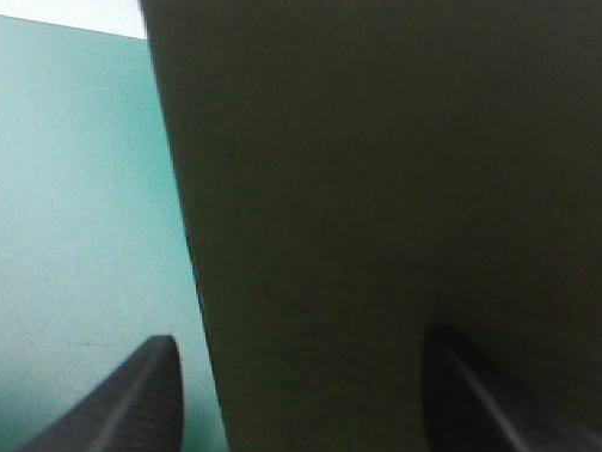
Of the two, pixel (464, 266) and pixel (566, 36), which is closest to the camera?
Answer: Pixel (566, 36)
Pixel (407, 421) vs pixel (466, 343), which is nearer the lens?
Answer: Pixel (466, 343)
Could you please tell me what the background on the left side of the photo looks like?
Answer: It is a plain, smooth teal-green surface with a strip of white at the top.
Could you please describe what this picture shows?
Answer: A large, dark, flat-looking object fills most of the close-up view in front of a teal-green surface, with two blurry dark gripper fingertips at the bottom.
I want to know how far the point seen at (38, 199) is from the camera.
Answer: 51.1 centimetres
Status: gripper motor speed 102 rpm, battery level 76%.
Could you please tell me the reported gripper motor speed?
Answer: The reported gripper motor speed is 102 rpm.
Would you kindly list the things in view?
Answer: A large dark panel-like object, a teal-green surface, two blurry dark gripper fingertips
